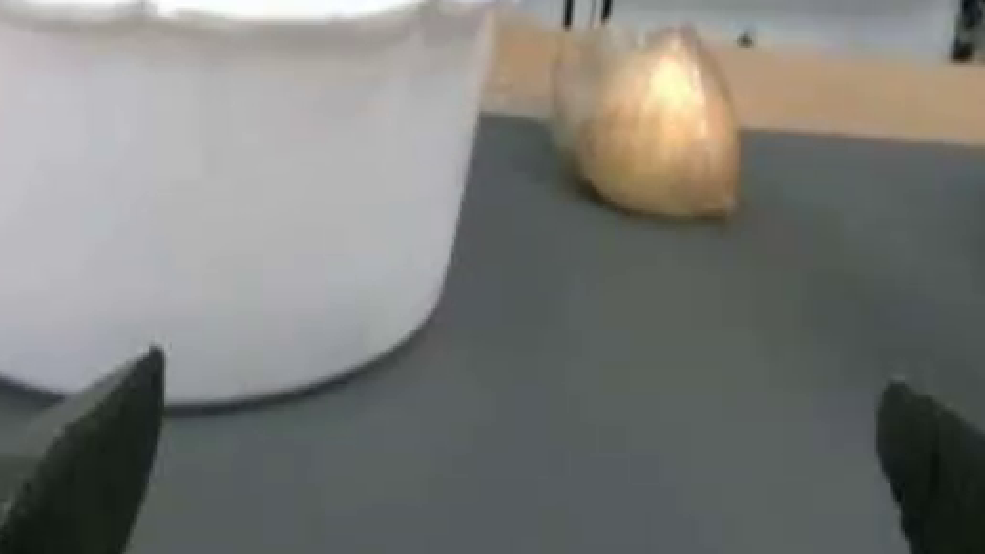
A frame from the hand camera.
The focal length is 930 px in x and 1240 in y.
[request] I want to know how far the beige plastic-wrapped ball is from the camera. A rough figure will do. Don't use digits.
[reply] forty-three centimetres
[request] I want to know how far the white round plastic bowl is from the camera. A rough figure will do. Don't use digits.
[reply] twenty-three centimetres
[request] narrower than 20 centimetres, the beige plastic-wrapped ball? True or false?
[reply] true
